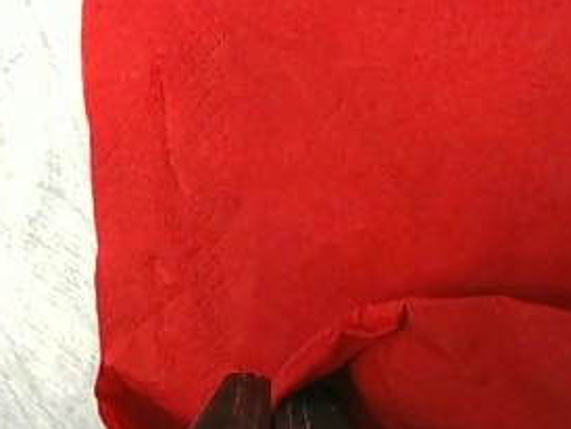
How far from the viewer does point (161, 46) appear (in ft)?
0.522

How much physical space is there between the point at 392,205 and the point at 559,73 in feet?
0.110

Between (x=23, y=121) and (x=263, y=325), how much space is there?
0.273 feet

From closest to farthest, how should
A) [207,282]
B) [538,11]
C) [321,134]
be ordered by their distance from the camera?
1. [538,11]
2. [321,134]
3. [207,282]

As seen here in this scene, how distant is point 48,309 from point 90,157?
51mm

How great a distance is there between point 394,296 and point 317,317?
1.7 centimetres

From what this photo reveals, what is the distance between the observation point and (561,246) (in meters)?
0.117

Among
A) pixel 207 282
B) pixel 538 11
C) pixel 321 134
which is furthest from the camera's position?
pixel 207 282

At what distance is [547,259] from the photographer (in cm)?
11.9

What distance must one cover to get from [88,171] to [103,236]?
0.015 meters

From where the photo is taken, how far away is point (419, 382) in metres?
0.133

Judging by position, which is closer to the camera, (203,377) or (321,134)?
(321,134)

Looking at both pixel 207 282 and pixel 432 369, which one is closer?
pixel 432 369

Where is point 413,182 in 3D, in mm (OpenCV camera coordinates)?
(20, -5, 130)

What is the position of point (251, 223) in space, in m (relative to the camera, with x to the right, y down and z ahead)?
(-0.006, 0.002, 0.153)

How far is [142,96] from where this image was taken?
6.51 inches

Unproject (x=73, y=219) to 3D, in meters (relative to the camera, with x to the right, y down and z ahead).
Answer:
(-0.050, 0.001, 0.194)

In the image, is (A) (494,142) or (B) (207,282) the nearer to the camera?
(A) (494,142)

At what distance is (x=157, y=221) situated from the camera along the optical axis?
0.170 m

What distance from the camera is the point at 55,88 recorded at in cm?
18.7

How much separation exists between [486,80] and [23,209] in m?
0.130

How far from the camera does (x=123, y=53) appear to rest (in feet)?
0.546

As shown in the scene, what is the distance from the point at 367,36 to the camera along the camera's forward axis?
0.427 ft
